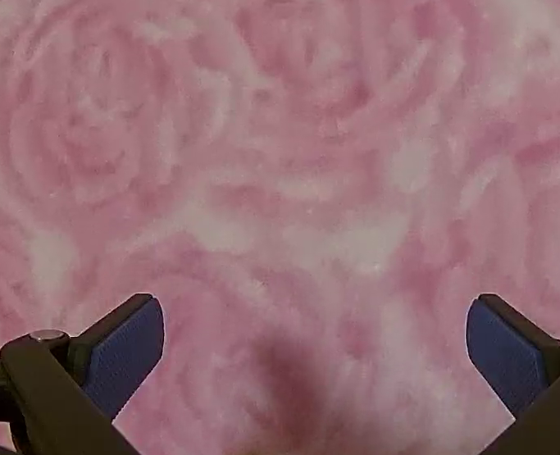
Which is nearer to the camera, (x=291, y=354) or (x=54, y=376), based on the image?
(x=54, y=376)

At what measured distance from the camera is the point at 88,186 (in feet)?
0.803

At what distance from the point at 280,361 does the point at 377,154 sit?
8.1 cm

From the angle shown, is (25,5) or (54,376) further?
(25,5)

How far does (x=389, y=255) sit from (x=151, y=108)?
11.2 centimetres

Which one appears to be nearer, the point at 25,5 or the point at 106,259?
the point at 106,259

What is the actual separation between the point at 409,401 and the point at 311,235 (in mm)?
68

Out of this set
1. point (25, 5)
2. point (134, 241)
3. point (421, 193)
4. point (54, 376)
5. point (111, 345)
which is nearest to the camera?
point (54, 376)

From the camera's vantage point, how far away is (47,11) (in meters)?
0.266

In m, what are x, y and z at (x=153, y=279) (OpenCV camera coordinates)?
(-0.048, 0.020, 0.231)

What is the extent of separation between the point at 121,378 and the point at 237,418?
10.7 centimetres

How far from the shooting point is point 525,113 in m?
0.202

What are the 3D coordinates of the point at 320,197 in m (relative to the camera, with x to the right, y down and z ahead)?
(0.014, -0.011, 0.218)

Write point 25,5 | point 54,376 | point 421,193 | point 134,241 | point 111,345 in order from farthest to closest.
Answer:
point 25,5
point 134,241
point 421,193
point 111,345
point 54,376

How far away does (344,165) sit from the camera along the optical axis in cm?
21.8

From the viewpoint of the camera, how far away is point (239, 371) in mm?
217

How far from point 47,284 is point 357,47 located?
0.521 ft

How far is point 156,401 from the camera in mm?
224

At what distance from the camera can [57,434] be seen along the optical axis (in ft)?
0.228

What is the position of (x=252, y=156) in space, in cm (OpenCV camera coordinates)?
(-1.0, -2.6, 22.7)

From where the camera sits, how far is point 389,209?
0.211 meters

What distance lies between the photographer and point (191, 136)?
23.5cm

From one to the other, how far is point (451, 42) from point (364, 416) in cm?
13.9
